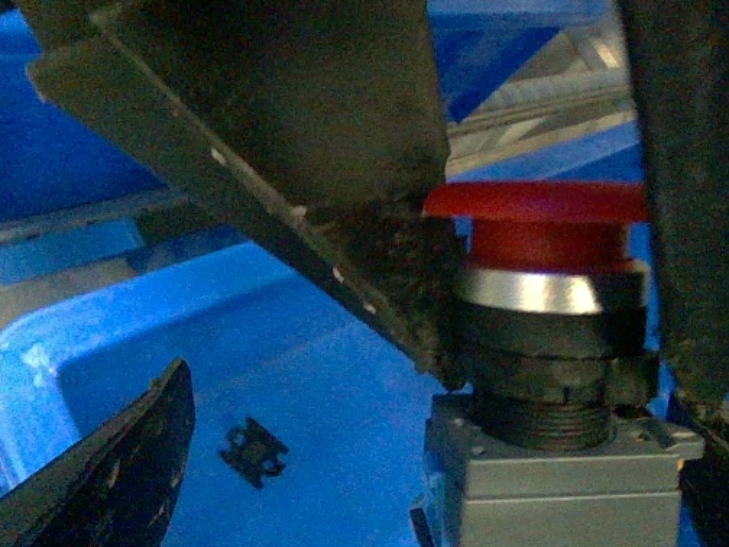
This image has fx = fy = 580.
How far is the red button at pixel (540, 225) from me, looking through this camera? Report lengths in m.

~0.071 metres.

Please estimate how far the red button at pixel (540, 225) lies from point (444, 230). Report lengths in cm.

~1.6 centimetres.

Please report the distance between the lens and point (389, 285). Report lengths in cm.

~8.0 centimetres.

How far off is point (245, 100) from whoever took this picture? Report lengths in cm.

~7.0 centimetres.

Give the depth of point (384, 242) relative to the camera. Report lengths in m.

~0.079 metres.

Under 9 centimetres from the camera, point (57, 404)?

No.

